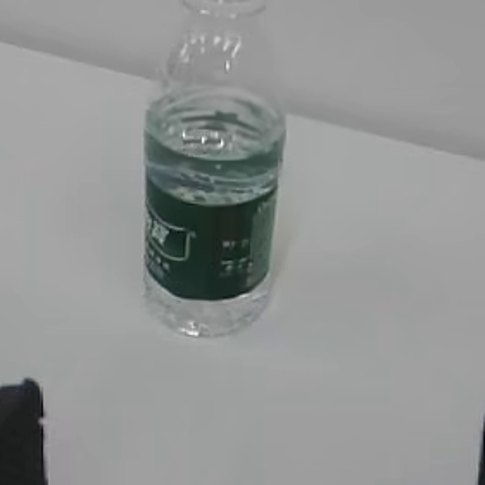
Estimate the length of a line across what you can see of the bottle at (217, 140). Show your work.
Real span ~ 5.7 cm
Opposite edges: (145, 140), (283, 140)
Apparent span = 283 - 145 = 138 px
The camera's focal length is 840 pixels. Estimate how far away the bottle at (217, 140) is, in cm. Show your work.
Depth = focal length * real span / apparent span = 840 * 5.7 / 138 = 34.7 cm
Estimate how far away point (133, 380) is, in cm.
37.4
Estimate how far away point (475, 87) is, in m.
0.54
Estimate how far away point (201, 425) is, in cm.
35.7
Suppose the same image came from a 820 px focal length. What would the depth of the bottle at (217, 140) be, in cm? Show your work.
Depth = focal length * real span / apparent span = 820 * 5.7 / 138 = 33.9 cm
